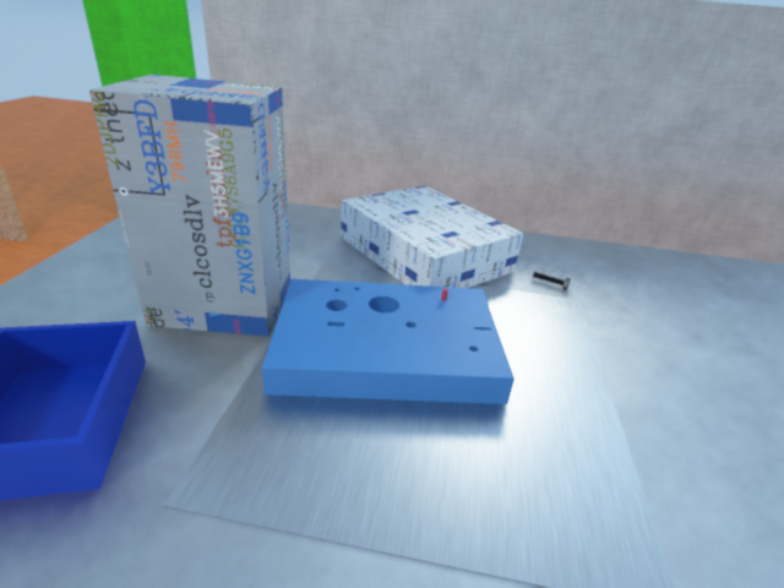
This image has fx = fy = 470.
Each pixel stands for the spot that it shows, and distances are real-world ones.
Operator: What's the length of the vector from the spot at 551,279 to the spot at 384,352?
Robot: 26.4 centimeters
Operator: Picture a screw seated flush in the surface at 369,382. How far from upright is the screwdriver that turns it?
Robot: 90°
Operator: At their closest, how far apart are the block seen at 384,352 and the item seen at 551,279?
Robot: 10.8 centimeters
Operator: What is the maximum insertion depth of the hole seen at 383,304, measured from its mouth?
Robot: 1.2 centimeters
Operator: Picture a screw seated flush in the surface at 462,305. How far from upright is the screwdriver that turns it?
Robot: 0°
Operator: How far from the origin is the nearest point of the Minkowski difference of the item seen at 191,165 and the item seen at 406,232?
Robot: 11.2 centimeters
